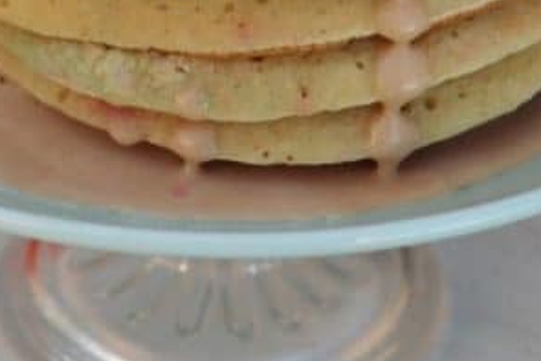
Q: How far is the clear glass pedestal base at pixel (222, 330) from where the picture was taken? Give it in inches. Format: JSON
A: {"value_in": 18.5}
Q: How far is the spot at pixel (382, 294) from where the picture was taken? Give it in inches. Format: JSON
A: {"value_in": 18.8}
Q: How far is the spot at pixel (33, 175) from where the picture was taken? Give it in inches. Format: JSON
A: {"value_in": 16.8}
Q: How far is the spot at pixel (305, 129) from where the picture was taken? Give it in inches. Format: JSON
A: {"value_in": 16.7}
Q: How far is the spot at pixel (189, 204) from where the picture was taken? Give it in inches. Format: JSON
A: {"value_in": 16.6}
